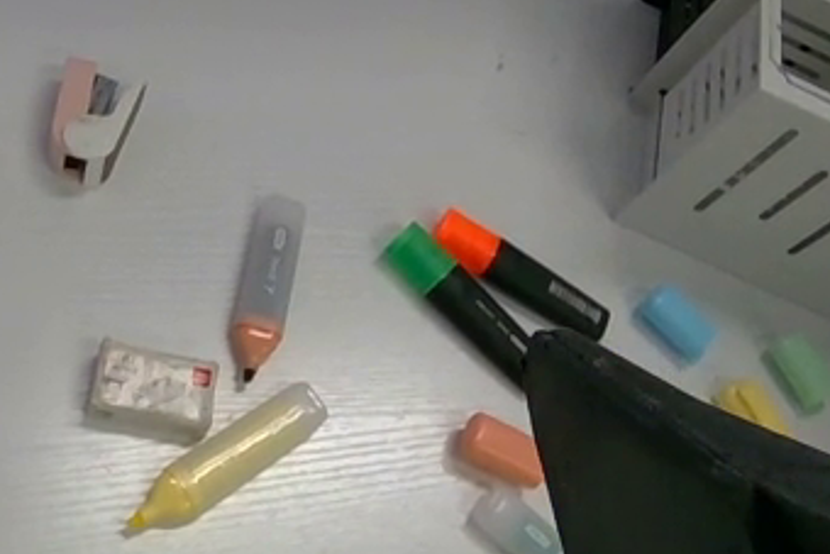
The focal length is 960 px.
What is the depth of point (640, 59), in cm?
64.7
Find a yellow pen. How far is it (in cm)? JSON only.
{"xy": [223, 462], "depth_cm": 40.6}
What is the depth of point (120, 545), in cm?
38.7
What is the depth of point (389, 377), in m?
0.465
